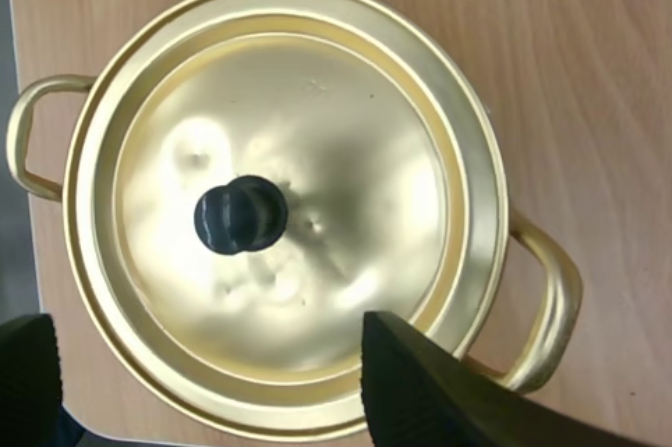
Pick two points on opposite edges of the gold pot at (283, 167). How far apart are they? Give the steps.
Actual size ≈ 16.1 cm
Edges: (103, 335), (488, 124)
Apparent size = sqrt((488 - 103)^2 + (335 - 124)^2) = 439 px
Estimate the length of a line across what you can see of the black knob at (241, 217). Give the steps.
Actual size ≈ 2.2 cm
Edges: (228, 185), (254, 249)
Apparent size = sqrt((254 - 228)^2 + (249 - 185)^2) = 69 px
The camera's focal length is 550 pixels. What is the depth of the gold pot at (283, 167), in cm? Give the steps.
Depth = focal length * actual size / apparent size = 550 * 16.1 / 439 = 20.2 cm
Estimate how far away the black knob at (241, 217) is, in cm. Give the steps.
Depth = focal length * actual size / apparent size = 550 * 2.2 / 69 = 17.5 cm
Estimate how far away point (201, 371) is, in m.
0.209
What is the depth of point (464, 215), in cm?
17.4
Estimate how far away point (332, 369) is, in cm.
19.7
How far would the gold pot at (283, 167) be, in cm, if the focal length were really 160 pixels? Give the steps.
Depth = focal length * actual size / apparent size = 160 * 16.1 / 439 = 5.9 cm
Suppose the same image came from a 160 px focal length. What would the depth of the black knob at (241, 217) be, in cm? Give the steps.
Depth = focal length * actual size / apparent size = 160 * 2.2 / 69 = 5.1 cm
